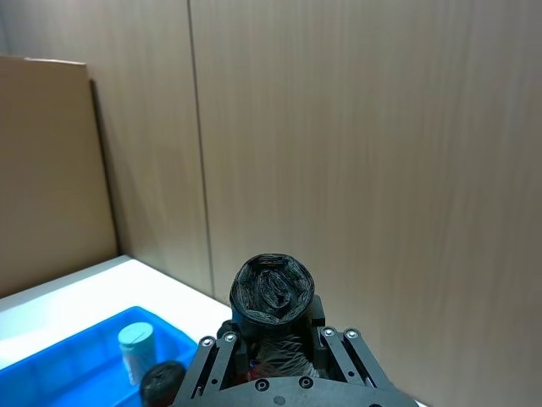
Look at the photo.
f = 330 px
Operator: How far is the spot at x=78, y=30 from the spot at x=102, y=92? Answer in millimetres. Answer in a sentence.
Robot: Measured point to point, the spot at x=78, y=30 and the spot at x=102, y=92 are 168mm apart.
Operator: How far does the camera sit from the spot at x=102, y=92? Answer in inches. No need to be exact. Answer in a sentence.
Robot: The spot at x=102, y=92 is at a depth of 32in.
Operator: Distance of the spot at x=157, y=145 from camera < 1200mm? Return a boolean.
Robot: true
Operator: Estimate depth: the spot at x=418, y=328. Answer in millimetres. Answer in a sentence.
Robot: Seen from the camera, the spot at x=418, y=328 lies at a depth of 439mm.
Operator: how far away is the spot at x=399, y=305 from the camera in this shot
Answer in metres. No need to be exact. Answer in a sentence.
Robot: The camera sees the spot at x=399, y=305 at a depth of 0.45m.
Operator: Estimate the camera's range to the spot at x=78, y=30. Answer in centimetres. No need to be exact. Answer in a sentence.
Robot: The distance from the camera to the spot at x=78, y=30 is 83cm.
